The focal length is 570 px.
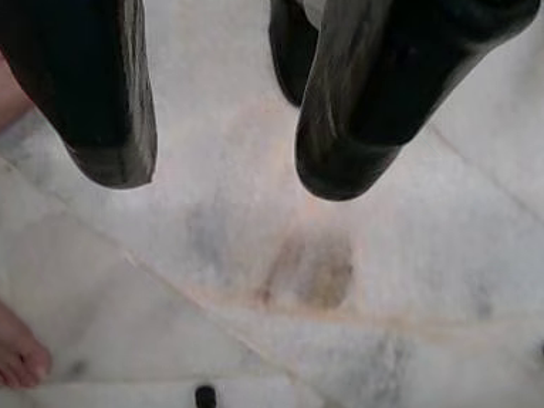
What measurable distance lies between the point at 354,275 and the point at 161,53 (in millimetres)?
331

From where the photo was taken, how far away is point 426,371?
67.9 cm

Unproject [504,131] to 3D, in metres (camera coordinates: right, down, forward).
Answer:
(0.264, -0.082, 0.676)

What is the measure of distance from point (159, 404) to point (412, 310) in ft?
1.034

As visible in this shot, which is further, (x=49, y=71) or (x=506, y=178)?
(x=506, y=178)

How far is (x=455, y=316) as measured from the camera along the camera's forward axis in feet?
2.230

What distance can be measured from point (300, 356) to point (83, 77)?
628 mm

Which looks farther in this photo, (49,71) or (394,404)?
(394,404)

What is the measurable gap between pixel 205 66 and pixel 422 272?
0.342m

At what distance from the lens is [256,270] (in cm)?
64.7

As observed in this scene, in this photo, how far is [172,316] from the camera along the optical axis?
25.08 inches

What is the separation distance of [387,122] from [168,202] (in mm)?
573

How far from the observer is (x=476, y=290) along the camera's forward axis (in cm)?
68.1

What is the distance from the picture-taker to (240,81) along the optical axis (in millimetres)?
633

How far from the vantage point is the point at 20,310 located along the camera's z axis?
0.614 meters

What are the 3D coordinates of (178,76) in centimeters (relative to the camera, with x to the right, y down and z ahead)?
(-10.3, -14.1, 62.4)

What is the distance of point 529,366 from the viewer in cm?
69.4

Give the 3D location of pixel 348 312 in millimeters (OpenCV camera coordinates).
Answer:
(89, 125, 663)

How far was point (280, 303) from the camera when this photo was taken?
0.652m

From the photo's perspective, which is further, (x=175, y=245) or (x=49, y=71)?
(x=175, y=245)

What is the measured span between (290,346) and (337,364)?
60 mm
